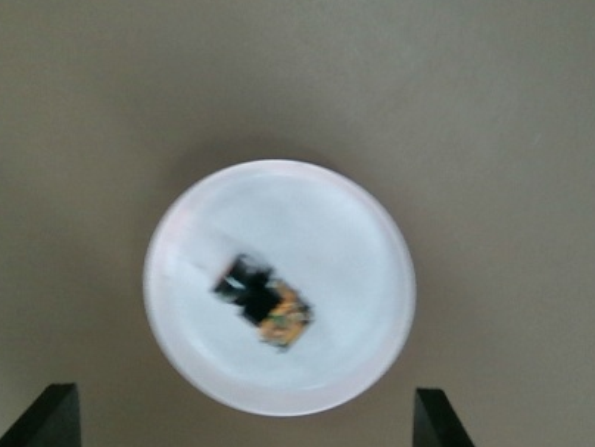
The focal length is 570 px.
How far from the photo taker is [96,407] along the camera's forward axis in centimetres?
44.6

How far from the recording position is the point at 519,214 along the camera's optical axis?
1.275 feet

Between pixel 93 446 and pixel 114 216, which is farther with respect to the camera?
pixel 93 446

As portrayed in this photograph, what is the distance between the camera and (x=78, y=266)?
423mm

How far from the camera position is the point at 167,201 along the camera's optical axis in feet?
1.336

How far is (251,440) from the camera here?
440mm

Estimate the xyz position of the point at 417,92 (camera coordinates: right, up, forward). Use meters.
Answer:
(0.080, 0.088, 0.377)

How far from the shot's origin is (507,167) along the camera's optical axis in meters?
0.383

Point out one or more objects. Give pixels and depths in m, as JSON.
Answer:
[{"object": "switch", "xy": [268, 300], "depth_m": 0.386}, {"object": "plate", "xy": [332, 223], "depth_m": 0.395}]

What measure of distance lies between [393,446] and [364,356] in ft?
0.262

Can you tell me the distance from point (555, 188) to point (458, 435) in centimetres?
30.0

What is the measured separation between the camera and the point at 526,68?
369mm

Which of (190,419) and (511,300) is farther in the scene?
(190,419)

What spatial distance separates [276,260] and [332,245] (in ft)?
0.135

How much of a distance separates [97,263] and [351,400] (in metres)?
0.213

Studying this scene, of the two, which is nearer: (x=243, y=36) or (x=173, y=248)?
(x=243, y=36)

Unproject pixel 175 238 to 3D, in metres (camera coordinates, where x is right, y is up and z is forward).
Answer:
(-0.086, -0.010, 0.404)

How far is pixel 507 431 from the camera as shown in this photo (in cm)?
42.2
